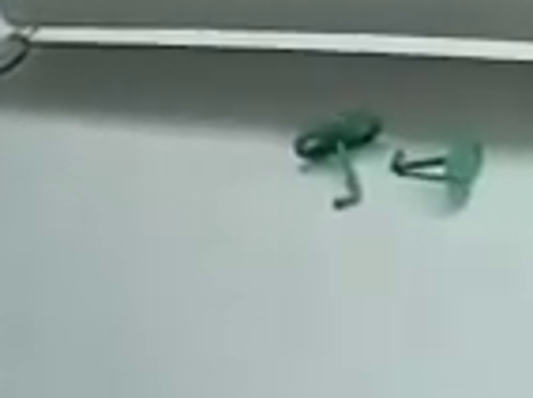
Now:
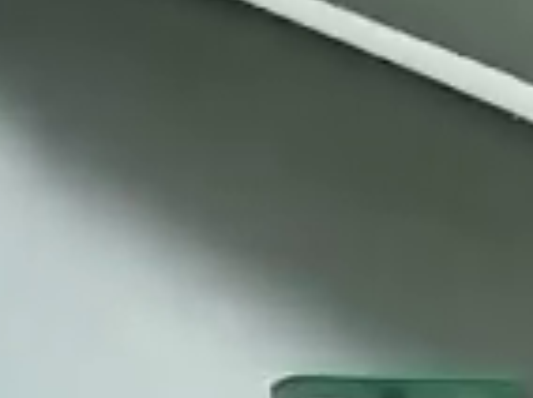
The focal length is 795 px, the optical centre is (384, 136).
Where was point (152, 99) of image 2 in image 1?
[191, 87]
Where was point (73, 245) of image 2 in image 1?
[180, 139]
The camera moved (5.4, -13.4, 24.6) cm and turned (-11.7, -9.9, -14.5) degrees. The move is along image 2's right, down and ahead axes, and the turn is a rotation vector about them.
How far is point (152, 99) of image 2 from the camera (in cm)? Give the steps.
Match in image 1: (191, 87)
Lens distortion: too large to triangulate
Depth by eye ≈ 22.5 cm
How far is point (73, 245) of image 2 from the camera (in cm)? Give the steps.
Match in image 1: (180, 139)
Lens distortion: too large to triangulate
Depth by eye ≈ 19.0 cm
